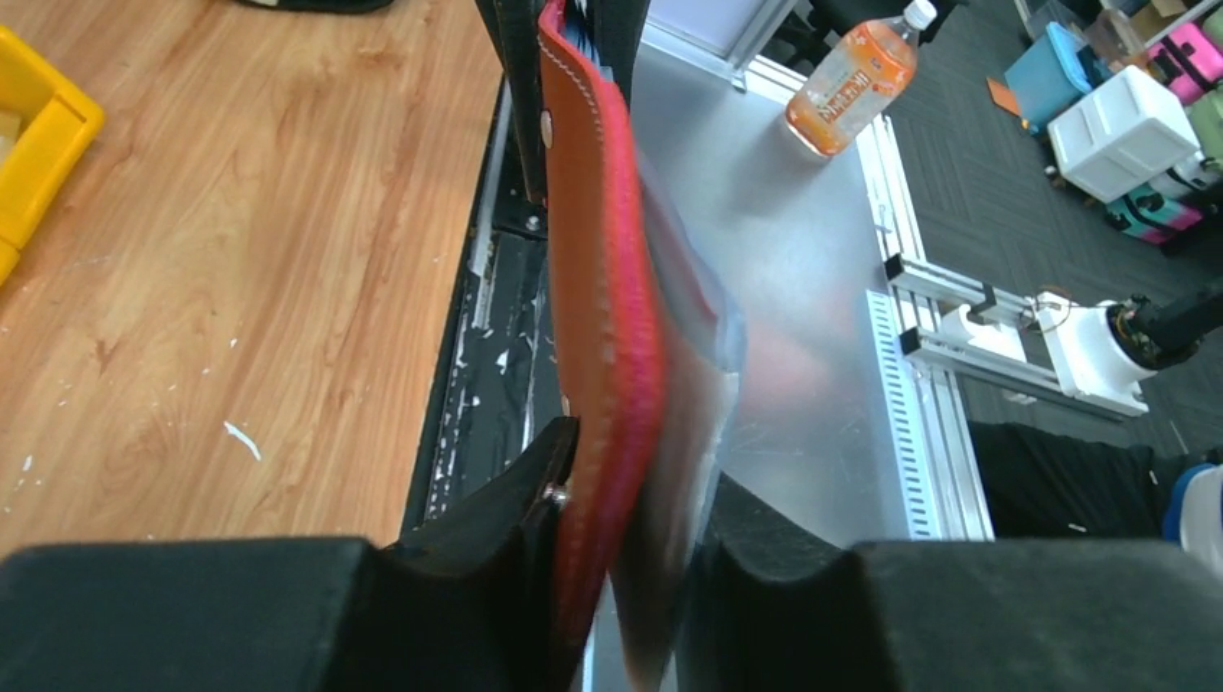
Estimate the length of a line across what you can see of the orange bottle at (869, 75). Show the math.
Physical size: about 9.3 cm
Endpoints: (838, 45), (894, 99)
Size in the image = sqrt((894 - 838)^2 + (99 - 45)^2) = 78 px
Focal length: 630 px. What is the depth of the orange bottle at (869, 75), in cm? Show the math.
Distance = focal length * physical size / size in the image = 630 * 9.3 / 78 = 75.1 cm
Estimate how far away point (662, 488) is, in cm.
9.4
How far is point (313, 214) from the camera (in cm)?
49.3
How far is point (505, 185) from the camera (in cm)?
58.9
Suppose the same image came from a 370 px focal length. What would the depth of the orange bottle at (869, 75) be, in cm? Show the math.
Distance = focal length * physical size / size in the image = 370 * 9.3 / 78 = 44.1 cm
